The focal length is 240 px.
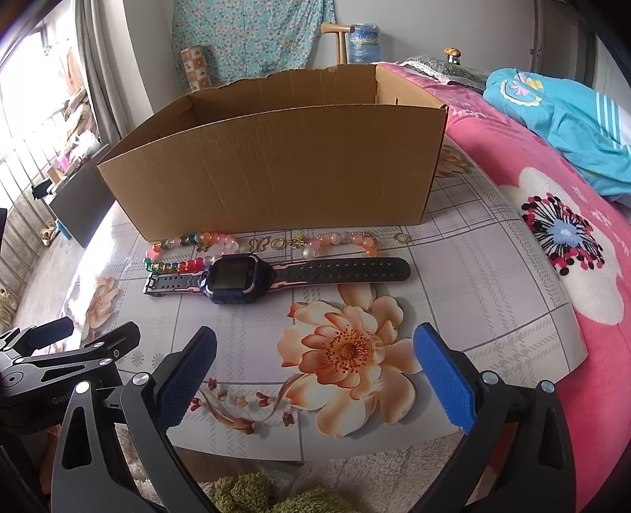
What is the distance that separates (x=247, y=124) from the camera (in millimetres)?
136

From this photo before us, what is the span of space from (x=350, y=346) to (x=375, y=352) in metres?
0.017

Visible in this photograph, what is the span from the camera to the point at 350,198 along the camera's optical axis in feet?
0.619

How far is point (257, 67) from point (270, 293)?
2144 mm

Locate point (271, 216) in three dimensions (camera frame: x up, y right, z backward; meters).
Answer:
(0.039, -0.036, -0.207)

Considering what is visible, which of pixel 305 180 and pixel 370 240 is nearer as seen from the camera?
pixel 305 180

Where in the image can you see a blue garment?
[560, 118]

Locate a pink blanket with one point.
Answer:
(595,279)

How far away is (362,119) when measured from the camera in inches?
5.21

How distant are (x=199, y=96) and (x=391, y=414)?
0.445 metres

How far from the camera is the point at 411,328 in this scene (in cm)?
15.6

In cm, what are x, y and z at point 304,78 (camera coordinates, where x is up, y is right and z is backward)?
(25.6, -1.1, -27.0)

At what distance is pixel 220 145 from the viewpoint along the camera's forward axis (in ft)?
0.485

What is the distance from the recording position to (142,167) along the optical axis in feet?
0.513

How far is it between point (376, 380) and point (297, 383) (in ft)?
0.167

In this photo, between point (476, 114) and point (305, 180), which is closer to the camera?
point (305, 180)

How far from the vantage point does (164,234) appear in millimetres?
229

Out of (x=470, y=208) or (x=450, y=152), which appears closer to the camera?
(x=470, y=208)

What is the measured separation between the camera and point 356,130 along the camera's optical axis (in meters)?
0.139
